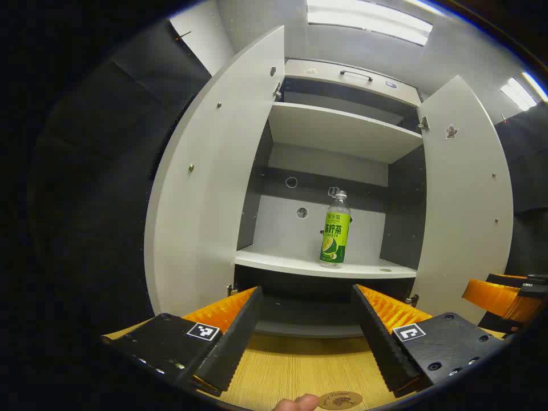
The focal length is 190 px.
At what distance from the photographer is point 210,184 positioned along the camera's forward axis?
0.688ft

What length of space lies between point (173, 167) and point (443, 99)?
0.599m

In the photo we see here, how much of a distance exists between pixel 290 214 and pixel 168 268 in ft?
1.736

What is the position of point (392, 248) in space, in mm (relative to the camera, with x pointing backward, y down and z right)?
(-509, 166, 387)

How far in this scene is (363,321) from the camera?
0.094 meters

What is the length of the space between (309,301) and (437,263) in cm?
44.3

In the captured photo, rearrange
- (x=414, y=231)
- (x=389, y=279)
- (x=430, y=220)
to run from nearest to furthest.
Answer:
(x=430, y=220) → (x=414, y=231) → (x=389, y=279)

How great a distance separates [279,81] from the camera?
413 millimetres

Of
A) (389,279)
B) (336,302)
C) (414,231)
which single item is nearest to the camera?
(414,231)

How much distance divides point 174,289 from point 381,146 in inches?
25.93

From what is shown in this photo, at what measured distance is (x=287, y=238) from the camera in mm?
632

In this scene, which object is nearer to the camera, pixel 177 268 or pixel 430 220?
pixel 177 268

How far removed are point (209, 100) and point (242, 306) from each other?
20.8 centimetres

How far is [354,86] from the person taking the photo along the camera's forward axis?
43.6cm

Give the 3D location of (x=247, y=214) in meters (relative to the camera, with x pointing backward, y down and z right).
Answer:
(-0.500, 0.027, -0.073)

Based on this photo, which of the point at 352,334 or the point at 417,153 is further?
the point at 417,153

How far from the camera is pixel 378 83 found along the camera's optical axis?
41.8cm

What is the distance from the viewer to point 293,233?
2.072 ft

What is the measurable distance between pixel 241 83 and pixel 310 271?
15.44 inches

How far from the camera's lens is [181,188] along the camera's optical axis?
0.151m

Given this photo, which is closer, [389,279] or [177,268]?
[177,268]

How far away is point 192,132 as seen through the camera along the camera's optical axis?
5.68 inches

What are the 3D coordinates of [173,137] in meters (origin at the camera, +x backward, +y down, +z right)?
(-0.129, -0.064, -0.088)
